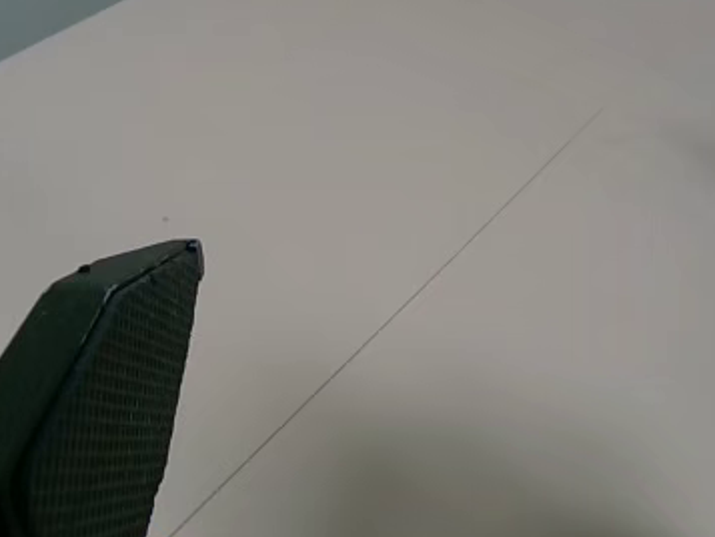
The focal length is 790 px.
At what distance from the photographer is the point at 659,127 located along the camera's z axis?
1.260 ft

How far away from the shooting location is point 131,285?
0.081 metres

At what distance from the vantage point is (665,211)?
340 millimetres

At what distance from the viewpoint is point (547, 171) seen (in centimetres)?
37.3

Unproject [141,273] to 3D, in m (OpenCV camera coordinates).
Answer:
(-0.023, 0.000, 0.085)

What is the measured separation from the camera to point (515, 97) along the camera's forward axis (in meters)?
0.421

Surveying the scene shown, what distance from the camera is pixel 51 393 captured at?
0.213 ft

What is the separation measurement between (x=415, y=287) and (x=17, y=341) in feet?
0.877

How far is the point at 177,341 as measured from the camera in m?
0.095

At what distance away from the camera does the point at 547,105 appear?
412mm

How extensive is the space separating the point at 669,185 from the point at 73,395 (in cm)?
33.2

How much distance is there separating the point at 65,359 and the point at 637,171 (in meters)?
0.338

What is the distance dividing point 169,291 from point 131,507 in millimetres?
24

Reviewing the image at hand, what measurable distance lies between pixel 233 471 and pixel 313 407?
3.7 centimetres

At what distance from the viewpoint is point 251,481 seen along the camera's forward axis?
0.921 ft

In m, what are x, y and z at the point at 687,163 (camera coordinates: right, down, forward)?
(0.154, -0.049, 0.360)

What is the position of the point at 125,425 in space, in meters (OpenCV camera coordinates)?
(-0.022, 0.015, 0.078)

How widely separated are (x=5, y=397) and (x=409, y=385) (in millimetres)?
240
